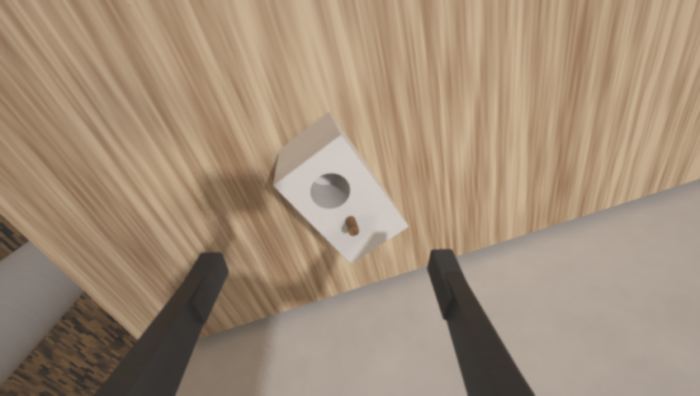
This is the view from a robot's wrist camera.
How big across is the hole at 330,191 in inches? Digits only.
1
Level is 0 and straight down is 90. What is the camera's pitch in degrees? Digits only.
60
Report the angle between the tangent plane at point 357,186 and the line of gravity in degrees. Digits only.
90
